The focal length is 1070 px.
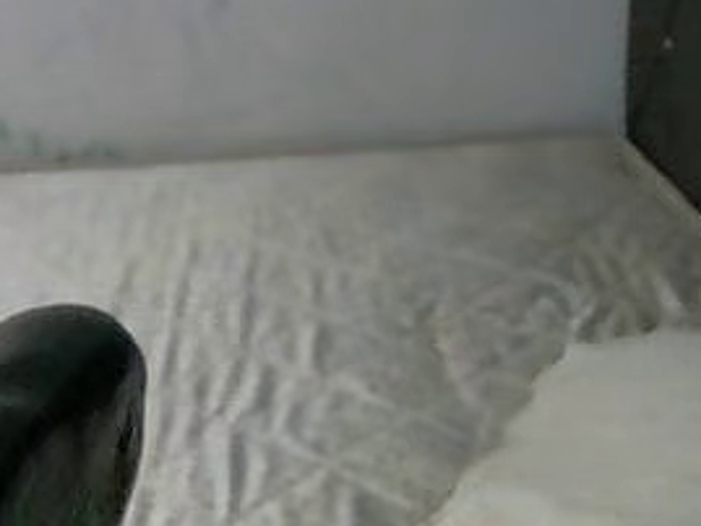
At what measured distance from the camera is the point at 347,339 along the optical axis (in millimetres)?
960

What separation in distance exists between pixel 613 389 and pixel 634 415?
51 mm

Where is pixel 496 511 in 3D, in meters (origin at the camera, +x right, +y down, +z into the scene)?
(0.068, 0.116, 0.487)

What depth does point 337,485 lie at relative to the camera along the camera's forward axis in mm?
760

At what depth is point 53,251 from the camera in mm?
1184

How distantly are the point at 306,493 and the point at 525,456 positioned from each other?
0.25m

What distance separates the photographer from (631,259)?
42.27 inches

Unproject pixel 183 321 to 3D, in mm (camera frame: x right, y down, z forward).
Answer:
(-156, 56, 1011)

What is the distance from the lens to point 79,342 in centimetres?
9.4

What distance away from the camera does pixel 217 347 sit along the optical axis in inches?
37.71

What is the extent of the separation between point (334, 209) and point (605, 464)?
0.78m

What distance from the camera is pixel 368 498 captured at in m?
0.74

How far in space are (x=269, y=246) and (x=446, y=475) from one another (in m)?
0.47

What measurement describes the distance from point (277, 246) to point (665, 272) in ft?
1.35

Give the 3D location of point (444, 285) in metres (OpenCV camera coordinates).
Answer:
(0.093, 0.023, 1.051)

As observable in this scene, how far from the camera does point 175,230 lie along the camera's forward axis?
1220mm

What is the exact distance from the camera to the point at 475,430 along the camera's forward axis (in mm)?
815
